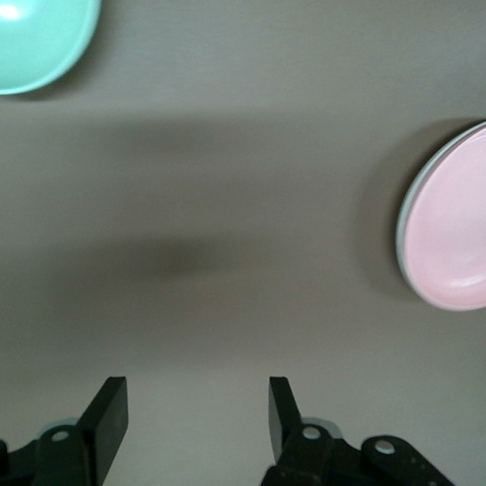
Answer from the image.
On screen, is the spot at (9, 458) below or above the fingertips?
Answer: below
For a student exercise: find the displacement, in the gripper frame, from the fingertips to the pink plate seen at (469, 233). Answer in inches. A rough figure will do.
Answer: right by 11 in, up by 2 in, forward by 10 in
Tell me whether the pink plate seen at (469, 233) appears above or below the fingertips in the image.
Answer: above
